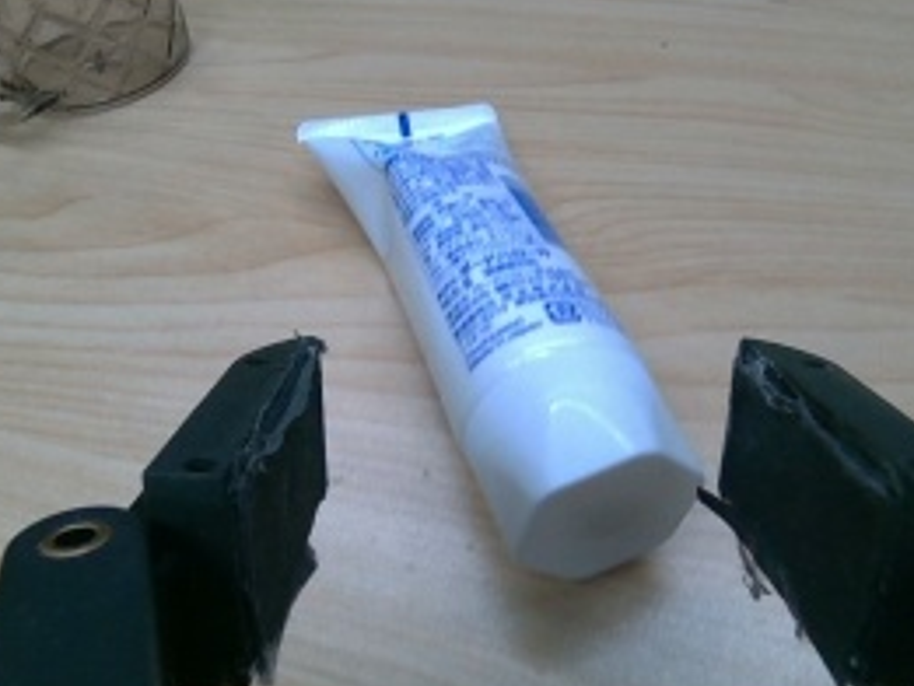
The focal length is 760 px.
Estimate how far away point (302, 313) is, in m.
0.202
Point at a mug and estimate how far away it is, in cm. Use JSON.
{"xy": [64, 8], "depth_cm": 24.5}
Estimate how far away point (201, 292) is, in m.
0.210
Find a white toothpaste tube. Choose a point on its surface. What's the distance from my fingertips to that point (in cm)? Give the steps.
Where the fingertips would meet: at (524, 411), depth: about 11.2 cm
White toothpaste tube: at (586, 467), depth: about 12.2 cm
Forward = object depth - fingertip depth = 12.2 - 11.2 = 1.0 cm
Right of the fingertips: about 1.1 cm
Down from the fingertips: about 1.0 cm
Straight-line distance = sqrt(forward^2 + right^2 + down^2) = sqrt(1.0^2 + 1.1^2 + 1.0^2) = 1.8 cm
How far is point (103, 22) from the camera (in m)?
0.254
